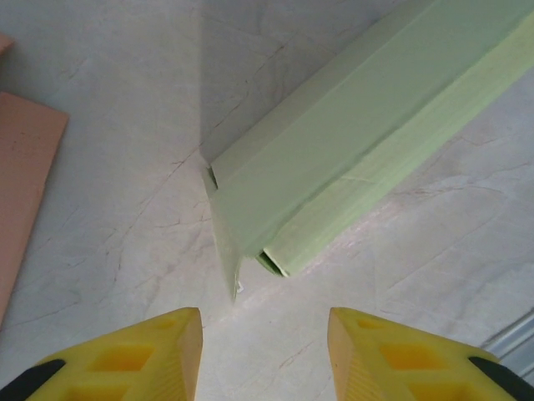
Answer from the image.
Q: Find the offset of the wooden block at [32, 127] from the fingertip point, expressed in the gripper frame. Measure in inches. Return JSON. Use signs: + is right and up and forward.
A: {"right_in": -5.3, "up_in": 1.1, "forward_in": 4.7}
